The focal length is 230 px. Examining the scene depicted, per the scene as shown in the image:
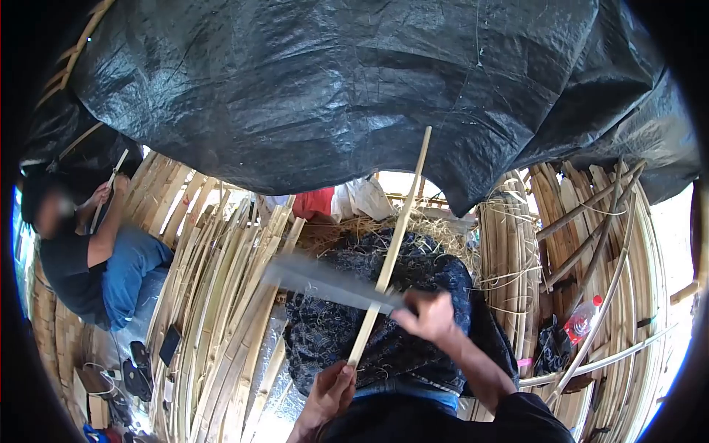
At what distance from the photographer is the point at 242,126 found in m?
0.518

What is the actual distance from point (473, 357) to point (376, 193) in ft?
2.977

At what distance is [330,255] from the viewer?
2.107ft

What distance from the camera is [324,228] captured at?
1.258 meters

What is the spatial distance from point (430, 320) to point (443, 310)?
0.035 m

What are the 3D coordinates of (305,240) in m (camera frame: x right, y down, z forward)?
(-0.299, 0.062, 1.220)

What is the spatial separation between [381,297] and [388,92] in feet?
1.574

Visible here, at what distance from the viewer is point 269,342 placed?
565 mm

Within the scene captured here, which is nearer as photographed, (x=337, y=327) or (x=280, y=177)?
(x=337, y=327)

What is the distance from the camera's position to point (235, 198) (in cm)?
138.8

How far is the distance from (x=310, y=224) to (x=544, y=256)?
46.69 inches

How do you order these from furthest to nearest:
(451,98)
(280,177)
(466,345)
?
(280,177), (451,98), (466,345)

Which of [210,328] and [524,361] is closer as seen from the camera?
[524,361]

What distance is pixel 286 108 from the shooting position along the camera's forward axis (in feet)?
1.711

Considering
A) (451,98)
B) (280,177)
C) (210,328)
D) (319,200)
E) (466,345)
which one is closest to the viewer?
(466,345)

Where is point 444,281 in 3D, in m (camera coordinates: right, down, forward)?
(0.221, 0.141, 0.563)

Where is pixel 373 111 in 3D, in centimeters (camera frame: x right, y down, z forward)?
(3.7, -32.9, 57.7)

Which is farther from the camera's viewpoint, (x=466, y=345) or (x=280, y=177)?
(x=280, y=177)

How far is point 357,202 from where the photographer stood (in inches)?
45.30

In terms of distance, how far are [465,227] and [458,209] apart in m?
0.580

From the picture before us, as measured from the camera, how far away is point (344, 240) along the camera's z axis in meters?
1.158

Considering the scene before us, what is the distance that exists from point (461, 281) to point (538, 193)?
557mm

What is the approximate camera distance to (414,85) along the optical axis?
1.524 feet
